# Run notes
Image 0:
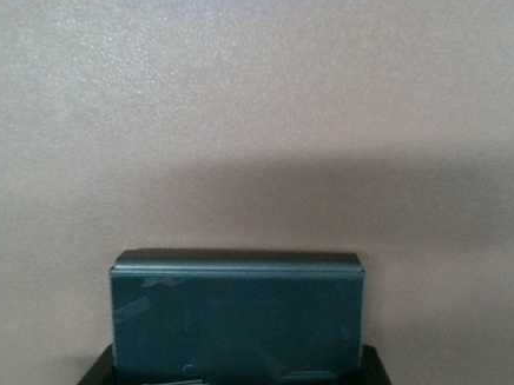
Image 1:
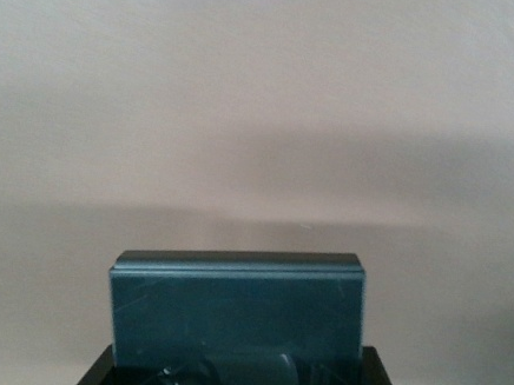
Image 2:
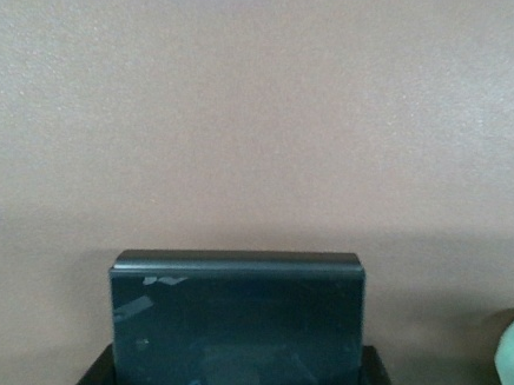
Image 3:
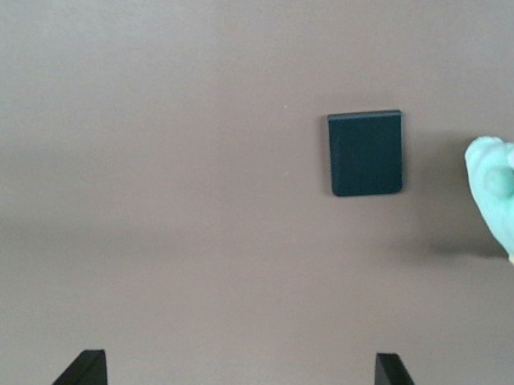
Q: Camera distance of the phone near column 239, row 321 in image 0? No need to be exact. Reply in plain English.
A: Judging by eye, the phone near column 239, row 321 in image 0 is 13 cm from the camera.
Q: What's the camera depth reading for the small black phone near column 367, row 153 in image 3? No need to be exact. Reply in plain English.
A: The small black phone near column 367, row 153 in image 3 has a depth from the camera of 45 cm.
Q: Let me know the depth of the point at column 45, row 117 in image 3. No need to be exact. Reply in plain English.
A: The point at column 45, row 117 in image 3 sits 50 cm from the camera.
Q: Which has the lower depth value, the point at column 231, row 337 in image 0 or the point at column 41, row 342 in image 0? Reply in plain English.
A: Out of the point at column 231, row 337 in image 0 and the point at column 41, row 342 in image 0, closest to the camera is the point at column 231, row 337 in image 0.
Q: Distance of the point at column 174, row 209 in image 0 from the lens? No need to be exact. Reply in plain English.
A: Judging by eye, the point at column 174, row 209 in image 0 is 14 cm from the camera.
